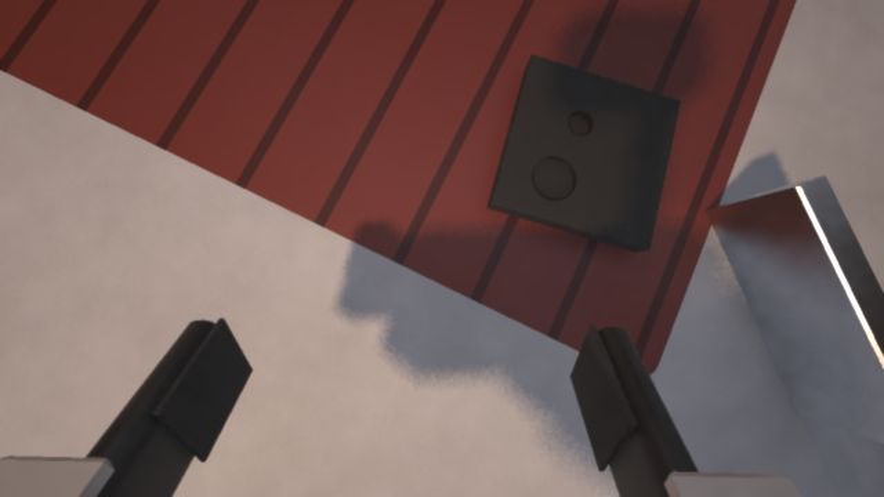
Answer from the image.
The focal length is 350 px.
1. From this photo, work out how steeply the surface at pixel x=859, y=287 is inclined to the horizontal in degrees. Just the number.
0
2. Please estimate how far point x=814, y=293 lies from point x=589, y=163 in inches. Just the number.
3.7
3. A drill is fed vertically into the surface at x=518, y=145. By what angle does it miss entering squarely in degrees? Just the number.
0
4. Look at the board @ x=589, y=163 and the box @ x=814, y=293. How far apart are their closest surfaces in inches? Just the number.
1.1
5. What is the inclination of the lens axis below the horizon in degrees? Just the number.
83
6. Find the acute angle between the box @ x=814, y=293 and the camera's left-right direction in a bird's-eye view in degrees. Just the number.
69
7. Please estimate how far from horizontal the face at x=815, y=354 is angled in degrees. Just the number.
90
